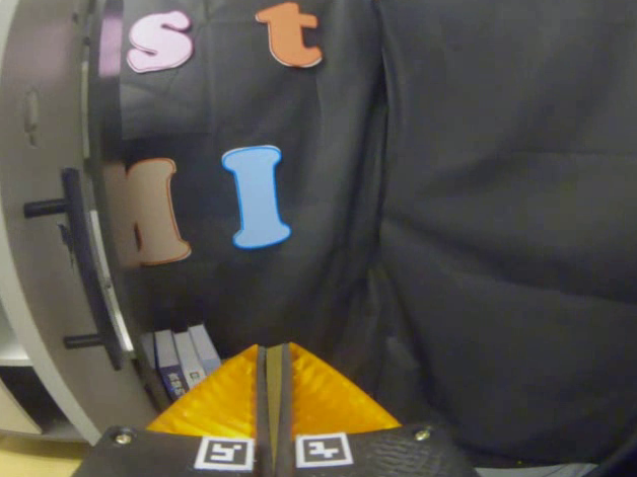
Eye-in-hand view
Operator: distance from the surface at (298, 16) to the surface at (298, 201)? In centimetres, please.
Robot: 67.7 centimetres
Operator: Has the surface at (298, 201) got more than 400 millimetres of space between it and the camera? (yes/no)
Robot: yes
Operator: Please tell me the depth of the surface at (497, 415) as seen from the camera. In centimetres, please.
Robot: 78.8 centimetres
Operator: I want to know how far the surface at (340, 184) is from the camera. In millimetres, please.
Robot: 950 millimetres
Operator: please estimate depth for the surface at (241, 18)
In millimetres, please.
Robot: 739 millimetres
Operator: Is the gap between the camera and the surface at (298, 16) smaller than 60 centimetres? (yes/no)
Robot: no
